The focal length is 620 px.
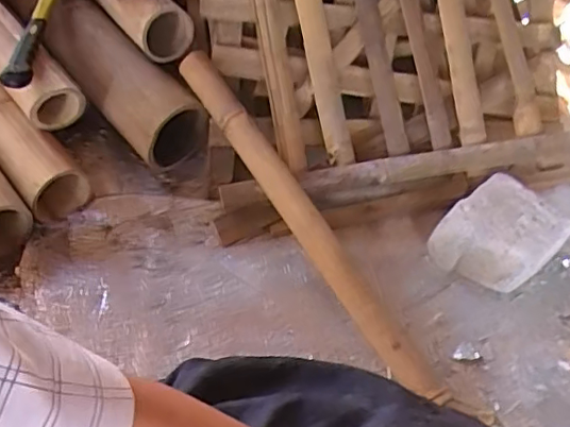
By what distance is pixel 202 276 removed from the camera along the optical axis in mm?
725

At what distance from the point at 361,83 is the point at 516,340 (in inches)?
15.22

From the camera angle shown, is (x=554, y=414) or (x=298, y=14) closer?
(x=554, y=414)

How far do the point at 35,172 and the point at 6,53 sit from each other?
168 mm

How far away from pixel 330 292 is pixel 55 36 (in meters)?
0.473

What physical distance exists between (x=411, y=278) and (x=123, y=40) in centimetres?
47.5

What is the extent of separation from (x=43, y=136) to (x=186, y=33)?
23.3 centimetres

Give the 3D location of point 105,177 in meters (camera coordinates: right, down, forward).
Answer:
(-0.234, -0.047, 0.791)

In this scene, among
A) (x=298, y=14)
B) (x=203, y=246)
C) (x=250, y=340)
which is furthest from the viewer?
(x=298, y=14)

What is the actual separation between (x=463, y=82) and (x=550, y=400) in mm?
419

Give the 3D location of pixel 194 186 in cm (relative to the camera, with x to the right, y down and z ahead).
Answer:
(-12.2, -3.6, 82.0)

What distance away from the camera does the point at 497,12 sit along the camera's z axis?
0.904 m

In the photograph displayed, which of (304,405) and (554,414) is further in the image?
(554,414)

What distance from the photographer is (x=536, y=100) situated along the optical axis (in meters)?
0.882

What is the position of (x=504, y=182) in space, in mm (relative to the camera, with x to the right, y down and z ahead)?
(274, -39, 794)

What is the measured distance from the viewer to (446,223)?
0.760 meters

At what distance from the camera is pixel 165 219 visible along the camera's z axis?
779 millimetres

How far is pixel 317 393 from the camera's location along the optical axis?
511 mm

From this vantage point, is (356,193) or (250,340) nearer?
(250,340)

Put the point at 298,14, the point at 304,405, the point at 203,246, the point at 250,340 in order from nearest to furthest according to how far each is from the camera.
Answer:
the point at 304,405 < the point at 250,340 < the point at 203,246 < the point at 298,14

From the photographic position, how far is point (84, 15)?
81.0 centimetres

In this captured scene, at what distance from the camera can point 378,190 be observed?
32.96 inches

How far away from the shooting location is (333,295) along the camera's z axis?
72.9 cm
